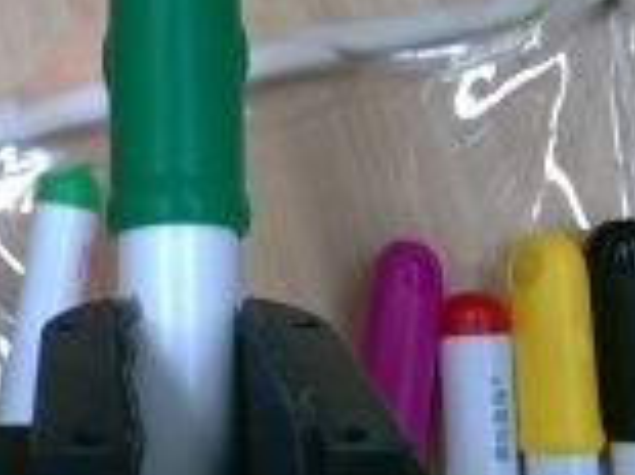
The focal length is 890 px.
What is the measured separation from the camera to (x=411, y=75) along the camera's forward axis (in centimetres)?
22.2

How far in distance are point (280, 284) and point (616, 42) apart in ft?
0.307

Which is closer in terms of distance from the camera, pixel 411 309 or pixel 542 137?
pixel 411 309

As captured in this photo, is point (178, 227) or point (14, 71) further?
point (14, 71)

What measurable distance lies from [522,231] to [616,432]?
48mm

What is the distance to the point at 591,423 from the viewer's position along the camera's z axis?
0.201 m

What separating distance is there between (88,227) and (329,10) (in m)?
0.078

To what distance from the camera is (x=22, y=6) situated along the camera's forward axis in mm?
215

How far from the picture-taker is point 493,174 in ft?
0.726

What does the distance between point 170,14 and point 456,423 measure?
0.113 m

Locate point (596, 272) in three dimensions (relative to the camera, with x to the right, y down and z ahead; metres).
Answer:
(0.057, 0.008, 0.208)

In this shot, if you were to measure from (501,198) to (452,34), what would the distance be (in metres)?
0.040

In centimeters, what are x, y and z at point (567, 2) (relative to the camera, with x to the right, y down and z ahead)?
(5.5, -5.3, 22.8)

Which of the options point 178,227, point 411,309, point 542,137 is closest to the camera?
point 178,227

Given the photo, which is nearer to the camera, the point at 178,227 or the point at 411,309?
the point at 178,227

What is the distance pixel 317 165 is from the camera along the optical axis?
217mm

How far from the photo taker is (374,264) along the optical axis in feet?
0.681

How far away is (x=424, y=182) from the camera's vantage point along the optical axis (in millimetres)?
219

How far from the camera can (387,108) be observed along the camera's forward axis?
0.221m

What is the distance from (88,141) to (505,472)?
0.392 feet

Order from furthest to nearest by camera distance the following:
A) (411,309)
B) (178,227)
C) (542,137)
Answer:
(542,137)
(411,309)
(178,227)

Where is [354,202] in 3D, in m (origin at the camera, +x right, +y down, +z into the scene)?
(0.007, -0.008, 0.217)

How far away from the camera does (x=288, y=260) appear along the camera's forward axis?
0.214 m
